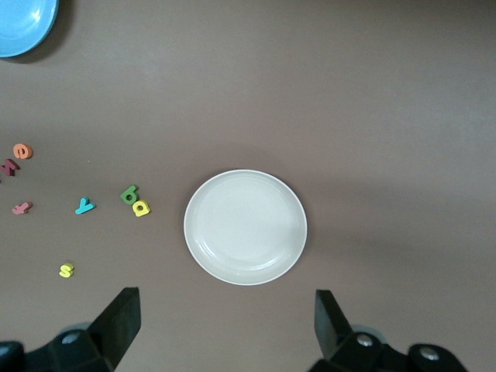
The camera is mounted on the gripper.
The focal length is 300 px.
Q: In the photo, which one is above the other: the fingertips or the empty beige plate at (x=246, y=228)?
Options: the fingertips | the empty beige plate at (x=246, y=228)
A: the empty beige plate at (x=246, y=228)
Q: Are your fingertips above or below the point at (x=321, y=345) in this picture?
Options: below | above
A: above
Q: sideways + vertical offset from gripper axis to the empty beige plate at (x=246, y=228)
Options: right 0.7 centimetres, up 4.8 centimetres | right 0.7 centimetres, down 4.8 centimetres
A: right 0.7 centimetres, down 4.8 centimetres
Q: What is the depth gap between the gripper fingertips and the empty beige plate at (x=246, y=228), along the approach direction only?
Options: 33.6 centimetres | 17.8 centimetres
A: 33.6 centimetres
